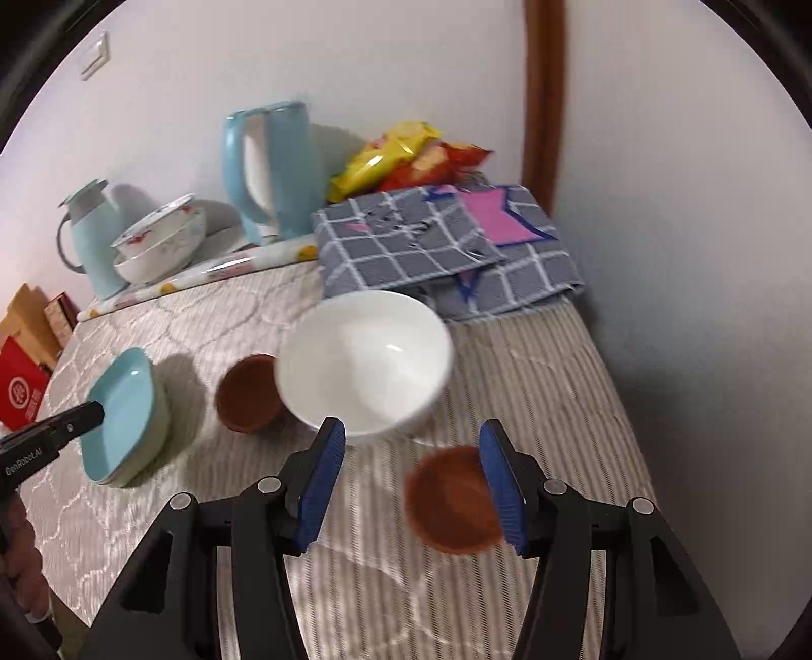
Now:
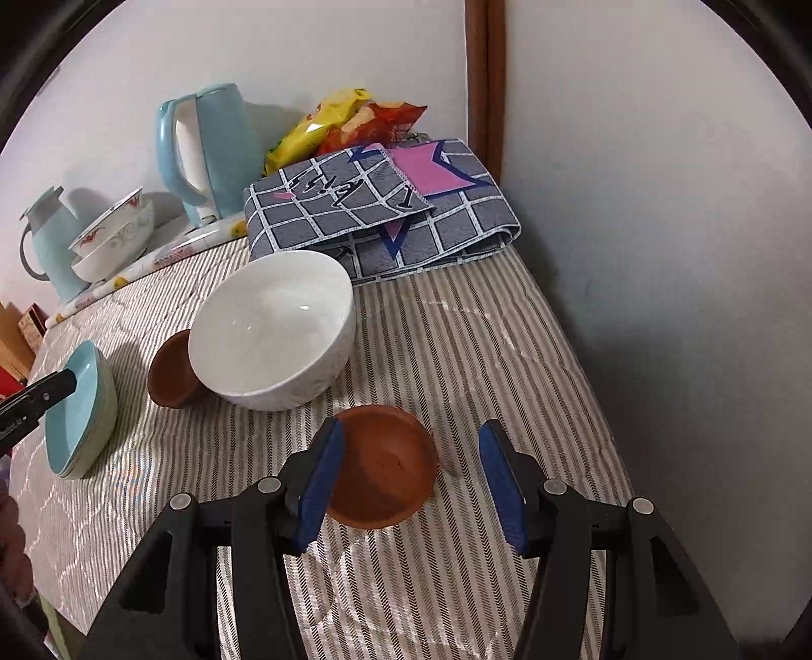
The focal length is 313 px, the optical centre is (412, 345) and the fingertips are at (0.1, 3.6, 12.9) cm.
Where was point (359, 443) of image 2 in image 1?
[443, 479]
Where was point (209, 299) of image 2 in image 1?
[291, 326]
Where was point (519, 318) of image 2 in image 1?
[578, 370]
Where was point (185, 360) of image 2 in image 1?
[266, 387]
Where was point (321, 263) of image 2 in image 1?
[412, 307]
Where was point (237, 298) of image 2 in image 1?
[329, 332]
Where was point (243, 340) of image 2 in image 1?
[334, 374]
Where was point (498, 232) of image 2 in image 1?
[564, 288]
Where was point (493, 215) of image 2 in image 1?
[559, 270]
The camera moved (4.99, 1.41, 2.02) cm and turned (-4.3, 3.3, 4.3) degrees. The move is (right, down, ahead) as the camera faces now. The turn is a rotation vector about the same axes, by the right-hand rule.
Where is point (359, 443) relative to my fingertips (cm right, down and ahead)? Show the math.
In image 1: (443, 479)
Lens distortion: too large to triangulate
Depth ≈ 17.4 cm
Right of the camera ≈ -3.1 cm
Down from the camera ≈ 5.7 cm
Offset = (right, down, depth) − fingertips = (-3.1, 5.7, 17.4) − (0.1, 3.6, 12.9) = (-3.2, 2.1, 4.5) cm
Between the fingers? no
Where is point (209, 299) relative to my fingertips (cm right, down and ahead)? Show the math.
In image 1: (291, 326)
Lens distortion: too large to triangulate
Depth ≈ 19.8 cm
Right of the camera ≈ -15.3 cm
Down from the camera ≈ -3.5 cm
Offset = (right, down, depth) − fingertips = (-15.3, -3.5, 19.8) − (0.1, 3.6, 12.9) = (-15.4, -7.1, 6.9) cm
Between the fingers? no
